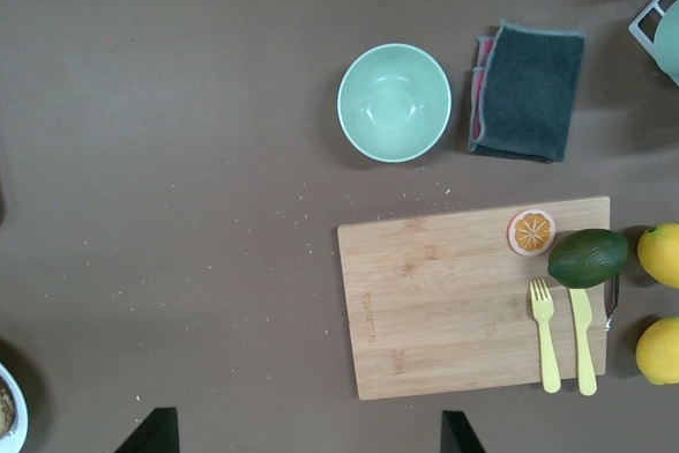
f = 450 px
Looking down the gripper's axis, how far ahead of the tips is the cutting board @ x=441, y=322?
Something like 0.402 meters.
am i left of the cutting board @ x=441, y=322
Yes.
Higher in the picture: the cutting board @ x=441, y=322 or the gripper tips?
The cutting board @ x=441, y=322 is higher in the picture.
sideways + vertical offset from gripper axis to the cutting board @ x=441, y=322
It's 0.140 meters to the right and 0.070 meters down.
